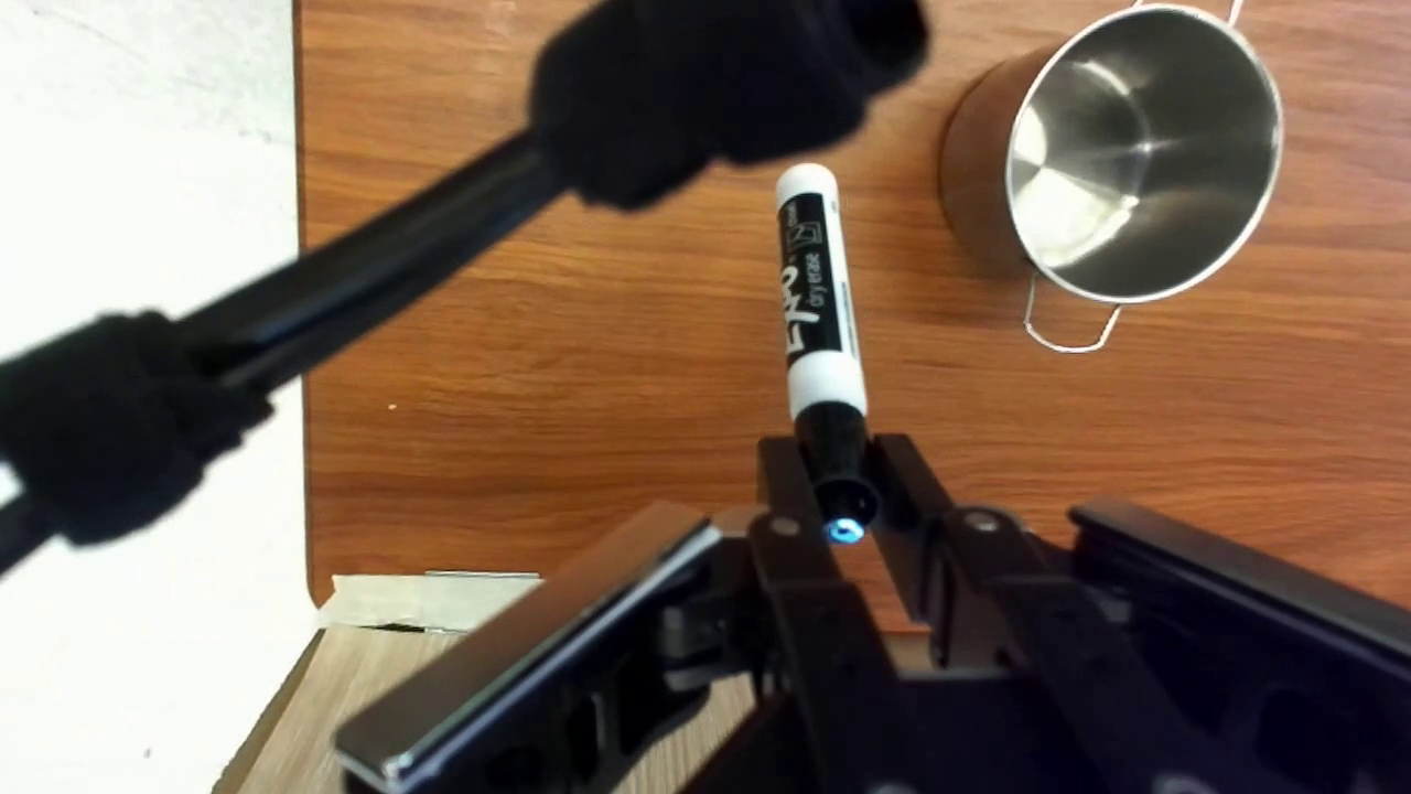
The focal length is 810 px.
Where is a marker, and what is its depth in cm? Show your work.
Pixel: (816, 277)
Edges: (787, 358), (859, 349)
Apparent size = sqrt((859 - 787)^2 + (358 - 349)^2) = 73 px
Real size: about 1.6 cm
Depth = focal length * real size / apparent size = 810 * 1.6 / 73 = 17.8 cm
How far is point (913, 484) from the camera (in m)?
0.14
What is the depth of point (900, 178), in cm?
33.1
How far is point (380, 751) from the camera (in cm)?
8.0
